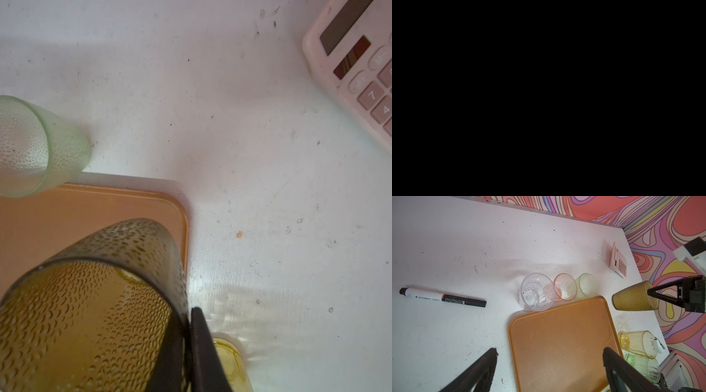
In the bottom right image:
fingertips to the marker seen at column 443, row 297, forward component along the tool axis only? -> 5.7 inches
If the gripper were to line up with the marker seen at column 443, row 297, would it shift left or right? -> left
